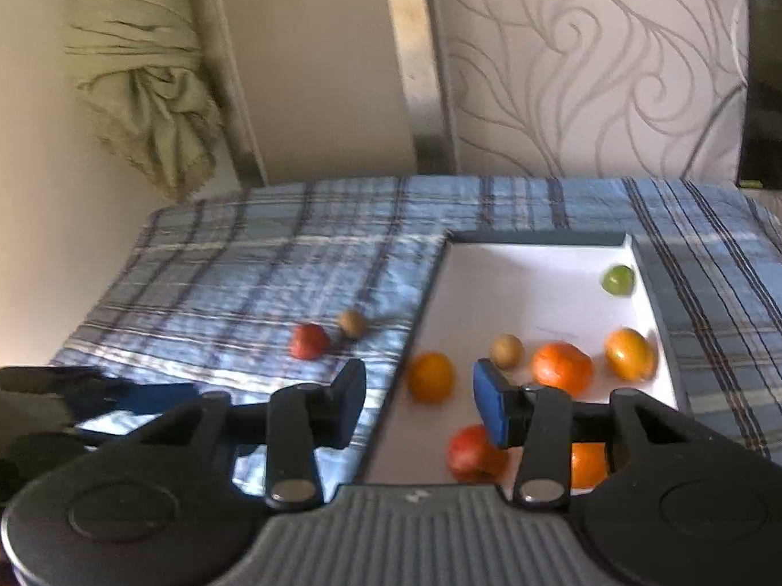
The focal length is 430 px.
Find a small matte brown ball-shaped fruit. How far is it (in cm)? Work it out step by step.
Location: (505, 353)
Edges: (494, 340), (519, 364)
Apparent span = √((519 - 494)² + (364 - 340)²) = 35 px
Real span ≈ 2.4 cm
Distance from the camera = focal length · real span / apparent span = 430 · 2.4 / 35 = 29.5 cm
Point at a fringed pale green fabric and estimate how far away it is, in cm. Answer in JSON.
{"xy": [134, 55], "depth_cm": 47.7}
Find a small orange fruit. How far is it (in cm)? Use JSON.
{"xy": [629, 353], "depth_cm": 24.7}
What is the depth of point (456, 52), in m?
0.58
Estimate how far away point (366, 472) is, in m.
0.20
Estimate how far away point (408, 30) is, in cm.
51.8
